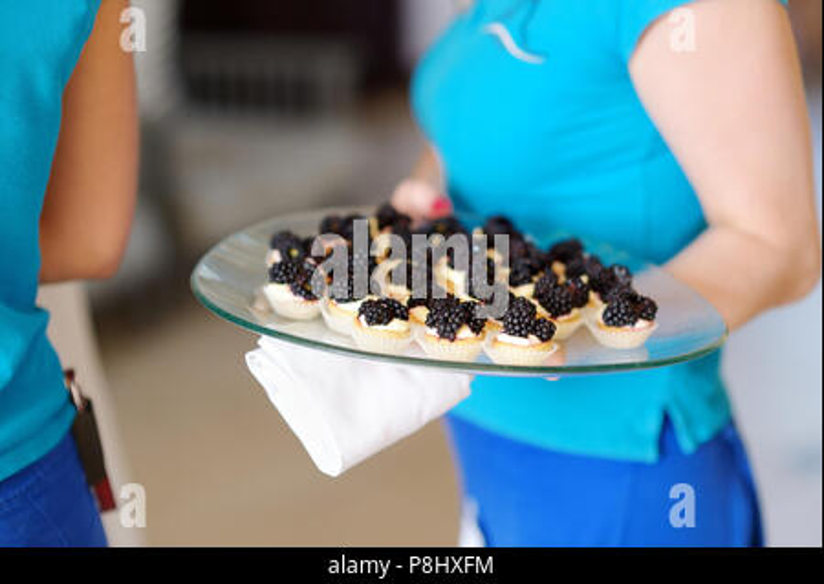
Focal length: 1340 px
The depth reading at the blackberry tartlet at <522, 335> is 41.4 inches.
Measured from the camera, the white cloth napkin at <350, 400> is 38.4 inches away.
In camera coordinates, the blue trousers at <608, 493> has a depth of 48.0 inches.
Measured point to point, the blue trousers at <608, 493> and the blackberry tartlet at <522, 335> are 9.5 inches apart.
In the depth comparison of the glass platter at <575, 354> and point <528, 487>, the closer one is the glass platter at <575, 354>.
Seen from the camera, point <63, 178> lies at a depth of 43.6 inches.
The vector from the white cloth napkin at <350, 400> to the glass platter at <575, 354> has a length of 7.3 inches.
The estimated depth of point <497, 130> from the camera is 47.6 inches.
